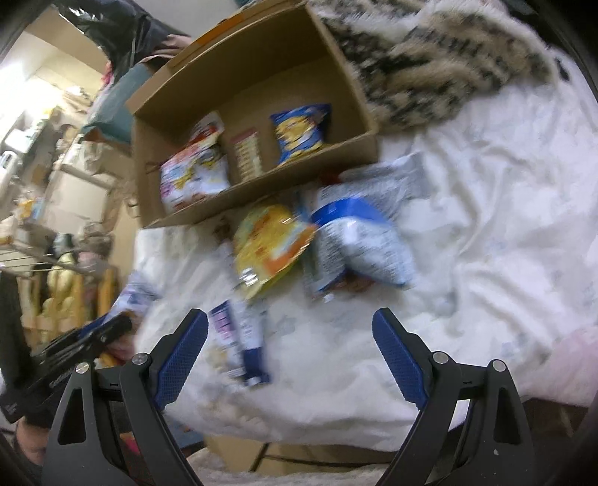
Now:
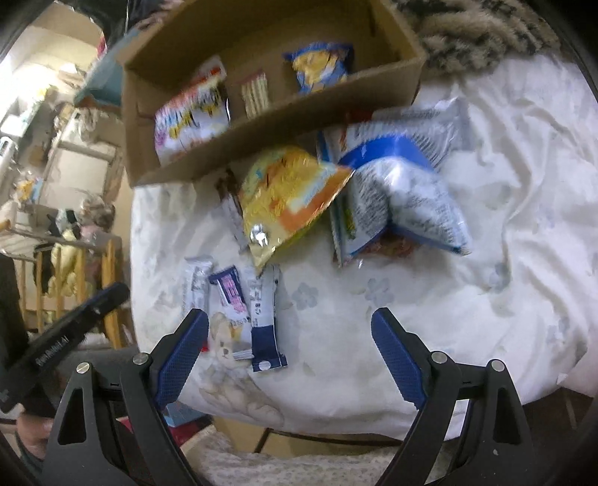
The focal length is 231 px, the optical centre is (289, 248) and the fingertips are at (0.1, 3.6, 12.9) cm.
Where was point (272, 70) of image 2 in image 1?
[262, 128]
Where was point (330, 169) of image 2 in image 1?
[300, 226]
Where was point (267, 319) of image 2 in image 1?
[255, 343]
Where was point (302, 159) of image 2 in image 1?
[280, 218]
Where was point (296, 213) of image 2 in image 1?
[276, 260]
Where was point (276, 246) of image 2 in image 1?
[260, 285]
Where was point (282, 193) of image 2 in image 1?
[266, 243]
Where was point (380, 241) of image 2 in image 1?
[345, 280]
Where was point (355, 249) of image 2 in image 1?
[320, 288]
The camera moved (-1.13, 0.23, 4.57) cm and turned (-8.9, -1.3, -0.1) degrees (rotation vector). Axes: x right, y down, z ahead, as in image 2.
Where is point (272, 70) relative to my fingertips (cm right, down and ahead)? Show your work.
In image 1: (262, 128)
Lens distortion: too large to triangulate
Estimated depth ≈ 20.2 cm
Right of the camera ≈ -2.0 cm
Down from the camera ≈ -20.1 cm
Offset = (right, down, depth) - fingertips = (-2.0, -20.1, 20.2) - (0.1, 3.6, 12.9) = (-2.1, -23.7, 7.3) cm
Between the fingers? no
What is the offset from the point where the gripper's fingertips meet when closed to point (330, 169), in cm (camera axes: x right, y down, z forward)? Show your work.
In image 1: (300, 226)
Lens distortion: too large to triangulate
Estimated depth ≈ 13.0 cm
Right of the camera ≈ 2.4 cm
Down from the camera ≈ -4.7 cm
Offset = (right, down, depth) - fingertips = (2.4, -4.7, 13.0) - (0.1, 3.6, 12.9) = (2.3, -8.3, 0.1) cm
Between the fingers? no
